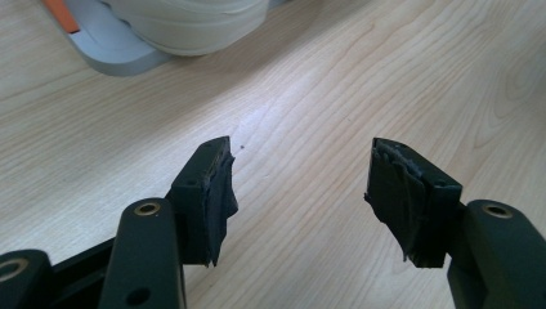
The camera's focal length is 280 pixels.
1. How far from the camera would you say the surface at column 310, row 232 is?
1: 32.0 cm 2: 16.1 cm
2
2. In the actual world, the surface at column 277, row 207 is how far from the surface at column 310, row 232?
2.4 cm
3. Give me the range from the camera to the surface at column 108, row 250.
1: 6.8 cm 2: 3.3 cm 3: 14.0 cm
1
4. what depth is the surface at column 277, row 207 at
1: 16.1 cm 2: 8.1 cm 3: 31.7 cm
1
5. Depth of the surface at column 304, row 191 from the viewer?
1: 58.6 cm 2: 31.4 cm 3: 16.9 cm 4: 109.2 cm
3
